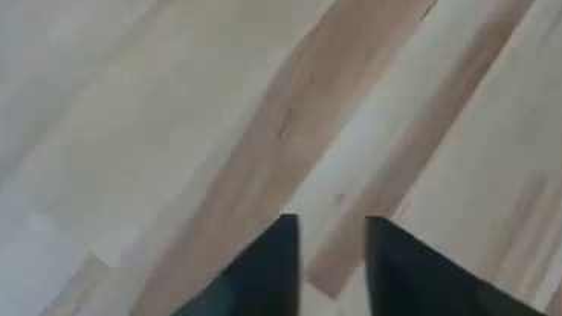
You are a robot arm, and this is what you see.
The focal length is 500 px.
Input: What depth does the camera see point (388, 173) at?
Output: 0.240 meters
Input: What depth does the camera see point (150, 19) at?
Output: 0.244 meters
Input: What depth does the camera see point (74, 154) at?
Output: 0.227 meters
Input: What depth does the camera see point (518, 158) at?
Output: 0.249 meters
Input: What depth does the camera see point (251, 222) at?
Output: 0.229 meters
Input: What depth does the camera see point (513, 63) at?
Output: 0.260 meters
